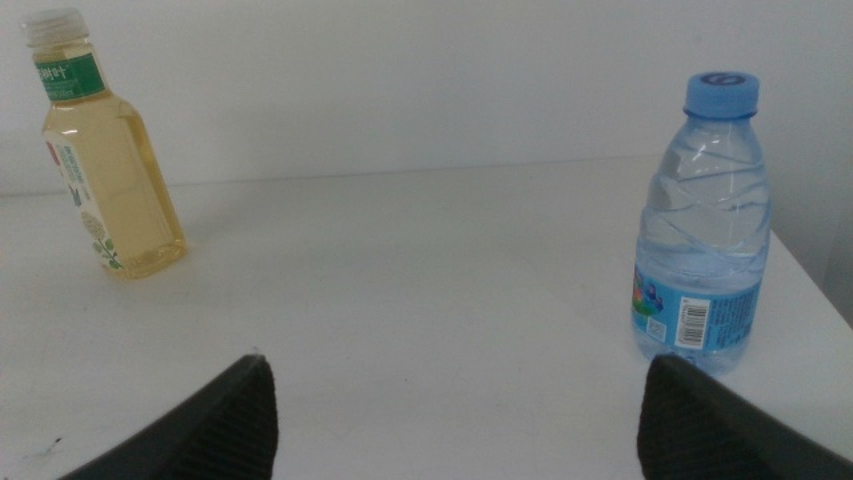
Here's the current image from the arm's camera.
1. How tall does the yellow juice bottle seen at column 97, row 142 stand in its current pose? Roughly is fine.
I'd say 0.20 metres.
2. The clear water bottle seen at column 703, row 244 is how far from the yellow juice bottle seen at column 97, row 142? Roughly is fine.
Around 0.41 metres.
